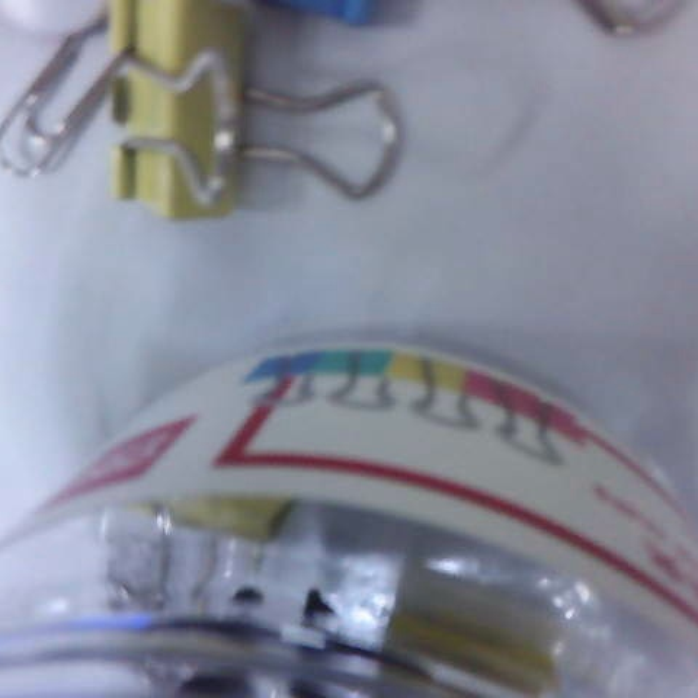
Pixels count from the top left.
the yellow clip at [170, 109] separation from fingertips (cm): 6.8
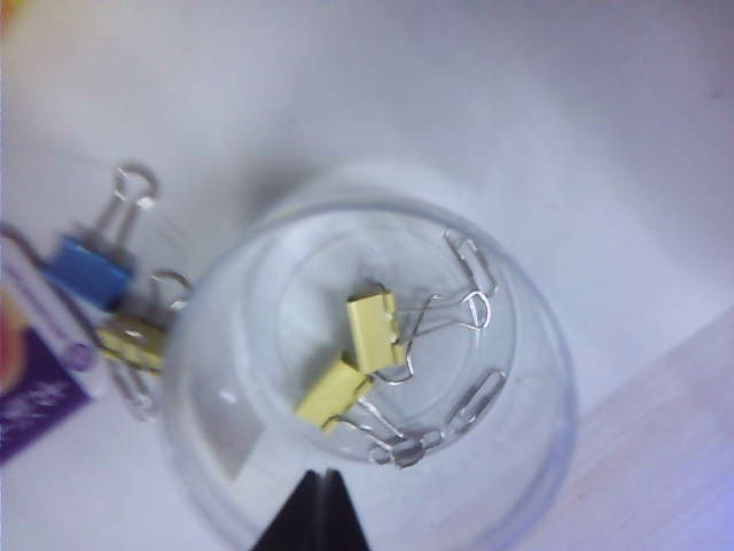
the purple card at [33, 379] separation from fingertips (cm): 14.9
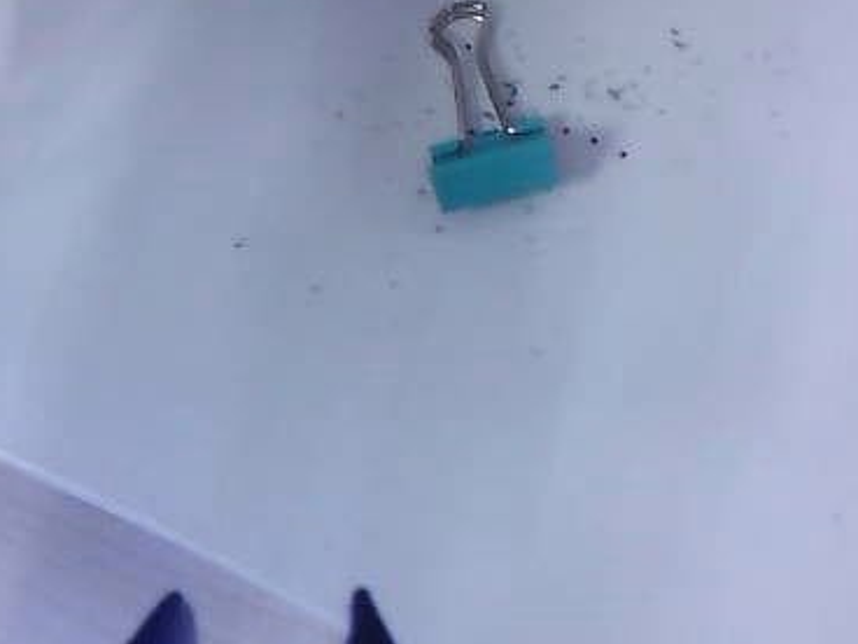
the teal clip at [495, 162] separation from fingertips (cm): 13.8
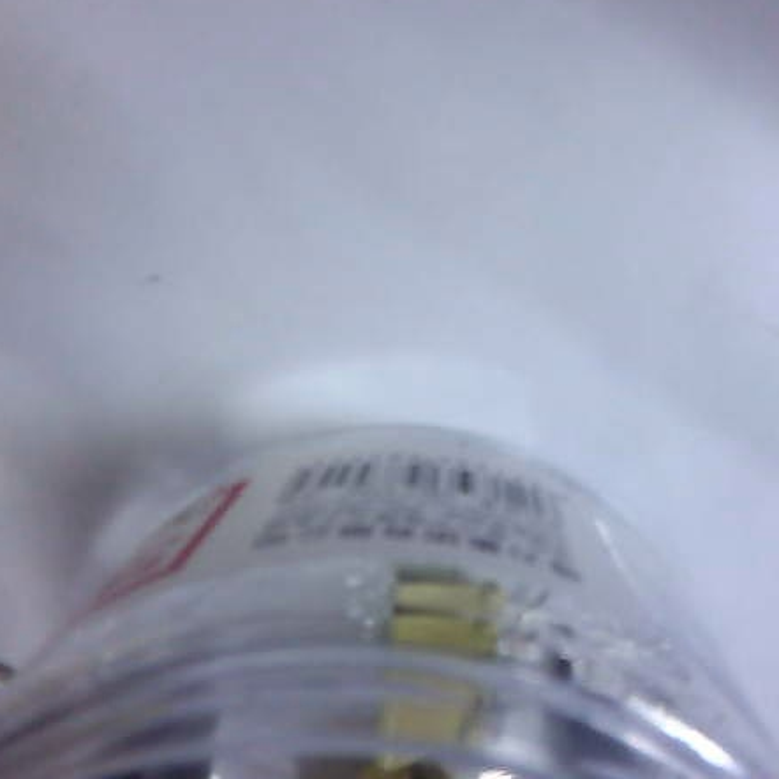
the box at [404, 638] separation from fingertips (cm): 2.1
